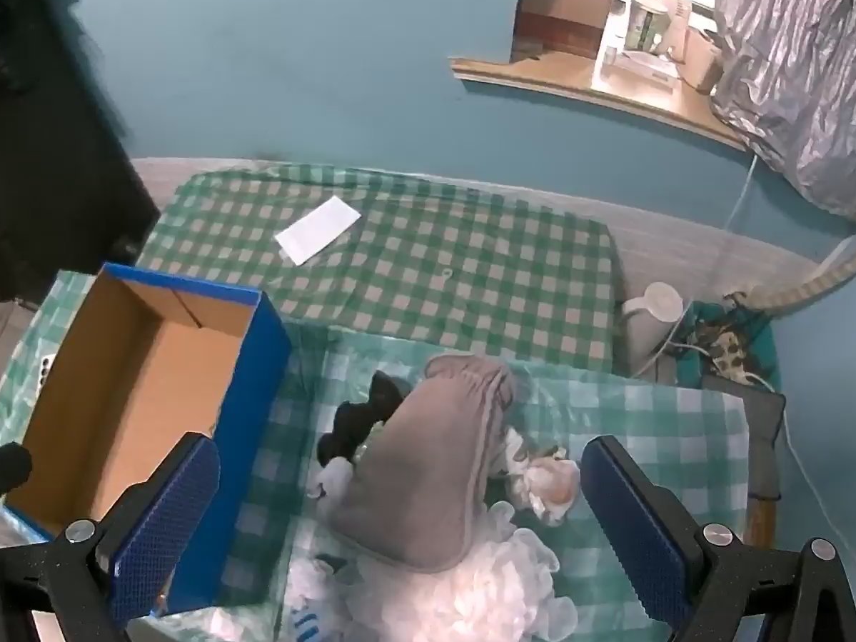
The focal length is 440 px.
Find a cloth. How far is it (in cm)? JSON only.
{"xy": [408, 509], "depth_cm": 29.4}
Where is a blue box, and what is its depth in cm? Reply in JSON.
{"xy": [161, 358], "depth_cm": 48.2}
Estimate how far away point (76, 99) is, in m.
0.86
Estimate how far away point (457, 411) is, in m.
0.36
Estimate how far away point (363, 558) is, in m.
0.29
